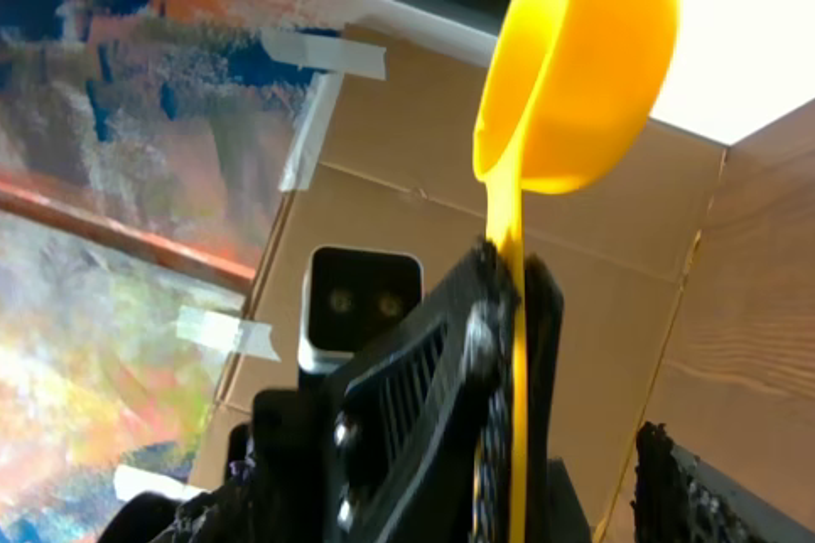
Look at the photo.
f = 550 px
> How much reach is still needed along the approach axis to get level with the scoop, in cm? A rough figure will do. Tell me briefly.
3 centimeters or so.
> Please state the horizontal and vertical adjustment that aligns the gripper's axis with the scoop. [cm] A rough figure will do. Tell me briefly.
Approximately 3 centimeters right and 7 centimeters up.
